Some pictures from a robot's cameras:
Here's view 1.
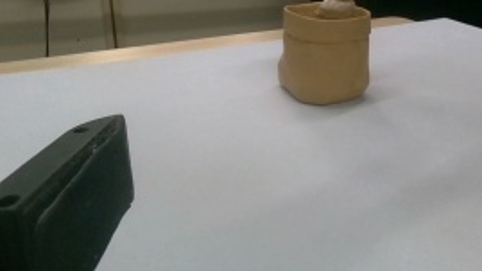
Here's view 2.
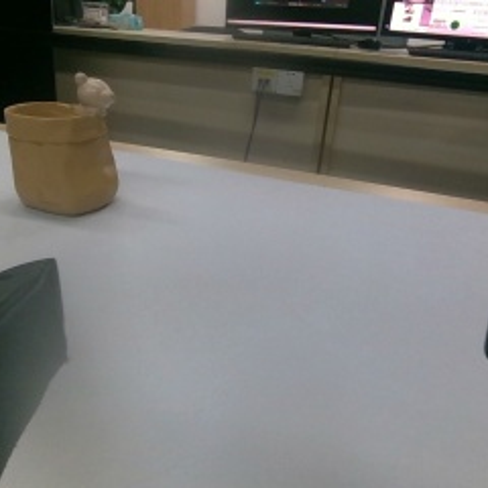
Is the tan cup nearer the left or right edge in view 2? left
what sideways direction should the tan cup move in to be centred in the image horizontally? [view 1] left
